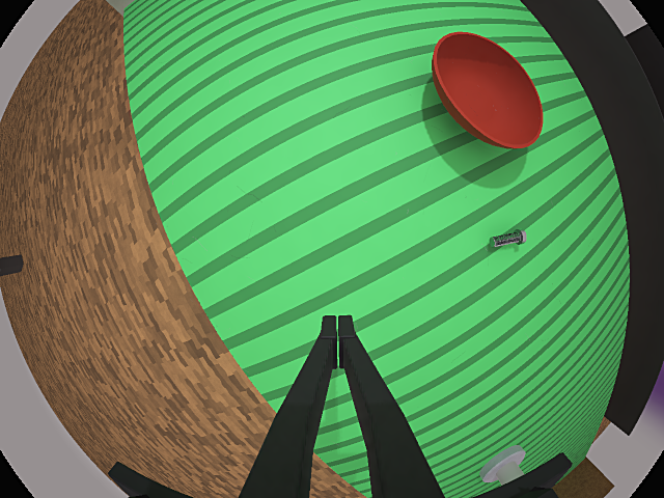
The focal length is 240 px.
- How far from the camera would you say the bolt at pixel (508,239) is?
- 18.4 cm
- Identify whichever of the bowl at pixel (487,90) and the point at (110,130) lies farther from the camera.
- the point at (110,130)
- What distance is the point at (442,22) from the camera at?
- 17.2 cm
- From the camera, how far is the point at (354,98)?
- 18.4 cm
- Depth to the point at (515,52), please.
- 17.3 cm
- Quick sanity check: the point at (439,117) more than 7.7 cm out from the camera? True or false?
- true
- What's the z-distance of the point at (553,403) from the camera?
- 22.1 cm
